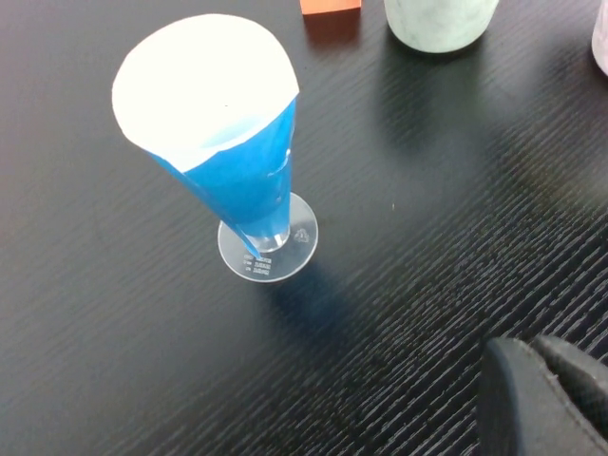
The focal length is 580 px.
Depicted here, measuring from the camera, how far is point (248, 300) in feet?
0.980

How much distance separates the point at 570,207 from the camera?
300mm

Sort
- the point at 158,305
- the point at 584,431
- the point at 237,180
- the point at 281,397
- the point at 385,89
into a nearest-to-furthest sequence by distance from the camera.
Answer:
the point at 584,431 → the point at 237,180 → the point at 281,397 → the point at 158,305 → the point at 385,89

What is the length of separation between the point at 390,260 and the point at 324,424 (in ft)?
0.288

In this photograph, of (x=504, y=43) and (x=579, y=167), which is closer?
(x=579, y=167)

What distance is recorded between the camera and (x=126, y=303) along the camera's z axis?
1.005 feet

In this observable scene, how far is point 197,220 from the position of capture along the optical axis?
0.323 m

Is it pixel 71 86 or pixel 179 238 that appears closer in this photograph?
pixel 179 238

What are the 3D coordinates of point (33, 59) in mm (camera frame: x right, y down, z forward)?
(-184, -118, 393)

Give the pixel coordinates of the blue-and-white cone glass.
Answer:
(222, 142)

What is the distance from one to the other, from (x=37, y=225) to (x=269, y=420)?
0.177 m

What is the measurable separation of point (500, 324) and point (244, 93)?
17.0cm

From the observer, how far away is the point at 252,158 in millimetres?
192

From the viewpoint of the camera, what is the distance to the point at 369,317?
11.30 inches

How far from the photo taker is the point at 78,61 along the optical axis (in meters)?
0.388

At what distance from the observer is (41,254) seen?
1.069 ft

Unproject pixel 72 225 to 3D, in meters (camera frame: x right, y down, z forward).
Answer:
(-0.133, -0.005, 0.332)

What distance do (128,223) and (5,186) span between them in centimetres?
8.6
